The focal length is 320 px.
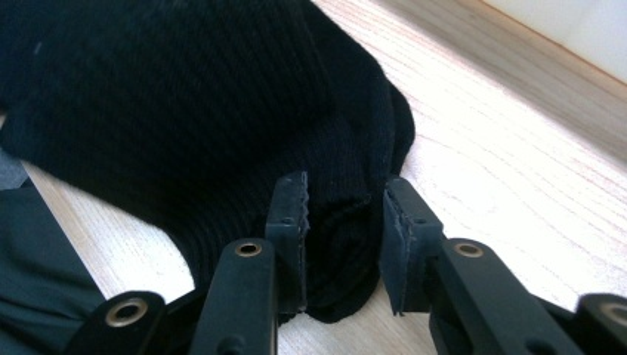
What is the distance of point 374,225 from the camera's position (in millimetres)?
88

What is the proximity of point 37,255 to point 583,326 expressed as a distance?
0.857 feet

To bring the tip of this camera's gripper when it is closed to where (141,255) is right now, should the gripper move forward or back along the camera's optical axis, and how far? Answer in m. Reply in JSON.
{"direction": "forward", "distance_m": 0.024}

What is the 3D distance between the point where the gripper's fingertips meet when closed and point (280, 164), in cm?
2.5

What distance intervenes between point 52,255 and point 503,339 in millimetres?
242

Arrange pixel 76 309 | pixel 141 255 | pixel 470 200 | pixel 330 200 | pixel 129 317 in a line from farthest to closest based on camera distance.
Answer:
pixel 76 309 → pixel 141 255 → pixel 470 200 → pixel 330 200 → pixel 129 317

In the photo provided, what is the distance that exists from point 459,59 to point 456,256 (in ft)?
0.31

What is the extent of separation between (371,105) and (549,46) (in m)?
0.08

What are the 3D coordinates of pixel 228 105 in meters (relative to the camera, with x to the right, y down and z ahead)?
(-0.023, -0.019, 0.087)

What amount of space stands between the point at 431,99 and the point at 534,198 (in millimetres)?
51

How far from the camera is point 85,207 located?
5.84 inches

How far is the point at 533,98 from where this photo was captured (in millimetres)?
118

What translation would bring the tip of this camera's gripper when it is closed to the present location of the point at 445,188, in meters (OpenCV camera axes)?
(0.039, -0.002, 0.004)

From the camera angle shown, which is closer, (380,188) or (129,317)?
(129,317)

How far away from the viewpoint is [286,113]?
9.4cm

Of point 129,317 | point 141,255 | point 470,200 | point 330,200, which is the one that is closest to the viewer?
point 129,317

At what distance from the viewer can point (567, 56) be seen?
11.8 centimetres

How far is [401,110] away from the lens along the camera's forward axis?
10.5 centimetres

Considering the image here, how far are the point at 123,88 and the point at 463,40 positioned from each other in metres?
0.12

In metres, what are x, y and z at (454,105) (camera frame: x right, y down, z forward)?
(0.055, -0.027, 0.123)

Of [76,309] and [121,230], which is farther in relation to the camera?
[76,309]

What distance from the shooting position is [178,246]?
0.11 meters

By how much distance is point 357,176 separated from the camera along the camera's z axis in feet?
0.30

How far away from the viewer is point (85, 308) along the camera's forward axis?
192 millimetres

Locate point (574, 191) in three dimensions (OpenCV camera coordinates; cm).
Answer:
(8.8, 0.5, 10.8)

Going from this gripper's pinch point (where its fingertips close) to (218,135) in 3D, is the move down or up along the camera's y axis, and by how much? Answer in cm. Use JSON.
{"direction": "up", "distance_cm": 1.8}
